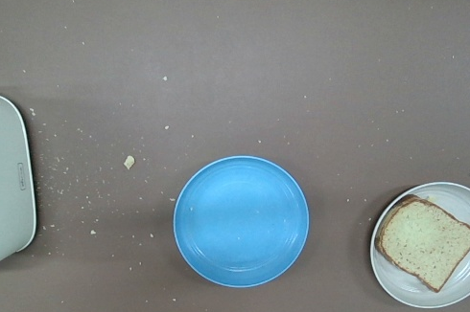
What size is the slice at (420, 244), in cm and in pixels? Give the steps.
Physical size: about 10.7 cm
Endpoints: (404, 270), (444, 210)
Apparent size = sqrt((444 - 404)^2 + (270 - 210)^2) = 72 px
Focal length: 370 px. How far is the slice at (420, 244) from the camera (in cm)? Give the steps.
Depth = focal length * physical size / apparent size = 370 * 10.7 / 72 = 55.0 cm
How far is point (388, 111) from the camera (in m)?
0.546
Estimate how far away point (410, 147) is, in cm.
55.5
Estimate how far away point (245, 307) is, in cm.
58.8
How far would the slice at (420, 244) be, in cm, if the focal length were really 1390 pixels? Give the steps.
Depth = focal length * physical size / apparent size = 1390 * 10.7 / 72 = 206.6 cm
